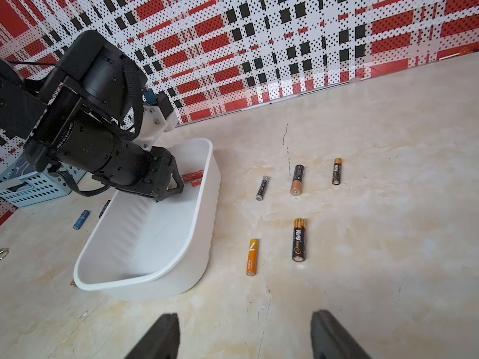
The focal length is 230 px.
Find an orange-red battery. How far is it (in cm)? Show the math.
Pixel: (252, 260)
Edge pixels: (250, 275), (254, 239)
Apparent span = √((254 - 250)² + (275 - 239)²) = 36 px
Real span ≈ 4.3 cm
Depth = focal length · real span / apparent span = 230 · 4.3 / 36 = 27.5 cm
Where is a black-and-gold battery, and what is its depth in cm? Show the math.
Pixel: (299, 222)
Edge pixels: (298, 261), (299, 218)
Apparent span = √((299 - 298)² + (261 - 218)²) = 43 px
Real span ≈ 5.1 cm
Depth = focal length · real span / apparent span = 230 · 5.1 / 43 = 27.3 cm
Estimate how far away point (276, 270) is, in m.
0.26
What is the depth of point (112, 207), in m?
0.34
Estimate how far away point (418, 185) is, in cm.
27.3
